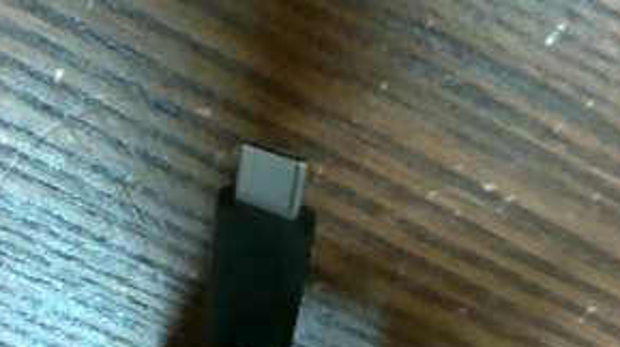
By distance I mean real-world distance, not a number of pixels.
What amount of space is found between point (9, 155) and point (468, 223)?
5.8 centimetres

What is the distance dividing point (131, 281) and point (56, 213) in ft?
0.044

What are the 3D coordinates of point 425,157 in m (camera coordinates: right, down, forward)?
(0.014, -0.002, 0.085)

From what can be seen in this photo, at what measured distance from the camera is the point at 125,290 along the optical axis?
93 mm

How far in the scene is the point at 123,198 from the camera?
87mm

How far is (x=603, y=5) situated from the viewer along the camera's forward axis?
0.256ft

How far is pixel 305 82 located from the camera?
3.19 inches

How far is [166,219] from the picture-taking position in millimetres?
88

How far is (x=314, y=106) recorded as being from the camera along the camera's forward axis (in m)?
0.082

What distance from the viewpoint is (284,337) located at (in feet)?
0.301

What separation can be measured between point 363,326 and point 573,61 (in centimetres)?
4.4

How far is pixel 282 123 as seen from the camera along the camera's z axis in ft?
0.273

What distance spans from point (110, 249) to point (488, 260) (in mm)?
49

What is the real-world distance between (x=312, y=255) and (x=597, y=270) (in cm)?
3.8

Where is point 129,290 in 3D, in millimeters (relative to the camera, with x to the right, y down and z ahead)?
(-24, 16, 93)

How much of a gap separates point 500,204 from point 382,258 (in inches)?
0.65

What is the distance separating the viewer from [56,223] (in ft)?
0.290

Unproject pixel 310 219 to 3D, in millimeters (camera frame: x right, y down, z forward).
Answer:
(0, 6, 87)
